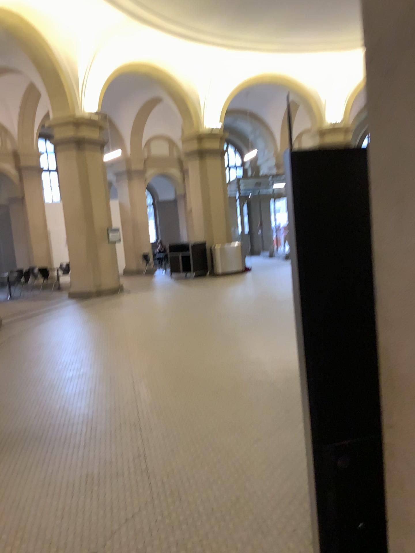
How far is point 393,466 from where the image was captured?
1.12 metres

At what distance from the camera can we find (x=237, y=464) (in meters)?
2.98

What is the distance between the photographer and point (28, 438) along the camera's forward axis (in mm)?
3652

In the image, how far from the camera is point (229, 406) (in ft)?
13.0

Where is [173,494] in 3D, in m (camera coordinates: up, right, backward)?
(-1.29, -0.21, -2.70)

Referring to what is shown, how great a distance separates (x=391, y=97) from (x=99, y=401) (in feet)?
13.0

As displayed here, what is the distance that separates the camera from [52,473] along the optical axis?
3072 millimetres

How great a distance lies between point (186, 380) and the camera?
4754 mm

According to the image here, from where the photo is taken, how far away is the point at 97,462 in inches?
125

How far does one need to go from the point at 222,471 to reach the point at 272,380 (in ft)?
5.79

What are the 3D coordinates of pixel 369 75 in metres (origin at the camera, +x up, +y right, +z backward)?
(0.47, 0.38, -1.09)

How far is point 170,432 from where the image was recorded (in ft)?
11.7

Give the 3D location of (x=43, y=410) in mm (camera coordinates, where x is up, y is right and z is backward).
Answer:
(-1241, -1511, -4211)

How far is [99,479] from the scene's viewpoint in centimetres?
294
